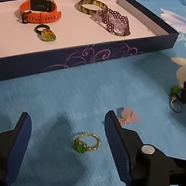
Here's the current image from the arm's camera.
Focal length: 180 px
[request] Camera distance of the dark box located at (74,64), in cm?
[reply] 21.0 centimeters or so.
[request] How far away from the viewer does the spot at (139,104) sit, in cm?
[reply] The depth is 19.6 centimeters.
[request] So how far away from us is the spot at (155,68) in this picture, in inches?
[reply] Around 9.6 inches.
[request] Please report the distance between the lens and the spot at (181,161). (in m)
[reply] Roughly 0.080 meters.
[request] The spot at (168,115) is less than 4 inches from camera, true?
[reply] No.
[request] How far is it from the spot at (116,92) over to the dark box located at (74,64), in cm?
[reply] Estimated: 6.0 centimeters.
